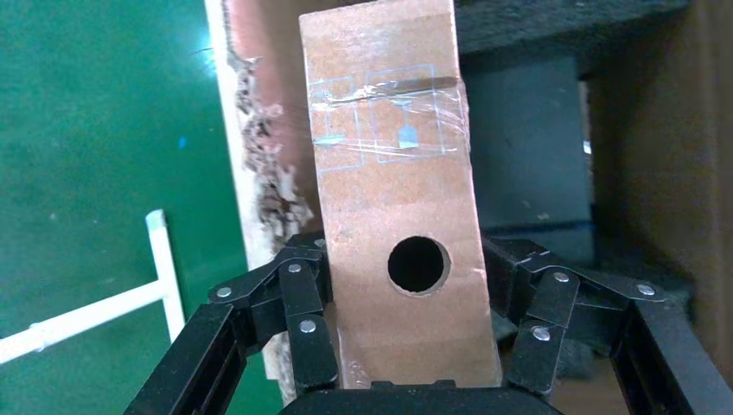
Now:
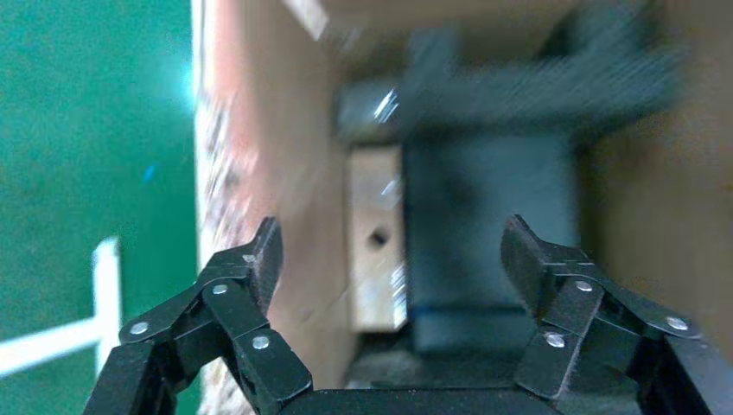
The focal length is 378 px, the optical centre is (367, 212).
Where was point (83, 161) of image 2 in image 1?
[123, 138]
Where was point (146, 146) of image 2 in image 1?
[175, 117]
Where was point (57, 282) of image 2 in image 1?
[121, 250]
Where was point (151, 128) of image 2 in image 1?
[177, 99]
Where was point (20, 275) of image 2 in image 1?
[90, 247]
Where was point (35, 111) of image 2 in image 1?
[73, 98]
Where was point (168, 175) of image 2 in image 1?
[200, 141]
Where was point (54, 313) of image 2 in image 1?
[124, 277]
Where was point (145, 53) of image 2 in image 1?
[159, 25]
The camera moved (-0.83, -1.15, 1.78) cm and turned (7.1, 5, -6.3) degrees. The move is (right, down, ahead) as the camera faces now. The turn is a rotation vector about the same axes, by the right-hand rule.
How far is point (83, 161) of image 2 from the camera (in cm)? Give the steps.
Match in image 1: (123, 138)
Lens distortion: small
Without the rotation = (123, 138) rotated by (-7.1, -5, 6.3) degrees = (87, 154)
Parallax in y = 154 - 161 = -7 px, too small to triangulate
Estimated depth ≈ 44.2 cm
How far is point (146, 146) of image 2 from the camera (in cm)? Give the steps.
Match in image 1: (175, 117)
Lens distortion: small
Without the rotation = (175, 117) rotated by (-7.1, -5, 6.3) degrees = (147, 140)
Parallax in y = 140 - 146 = -6 px, too small to triangulate
Estimated depth ≈ 42.9 cm
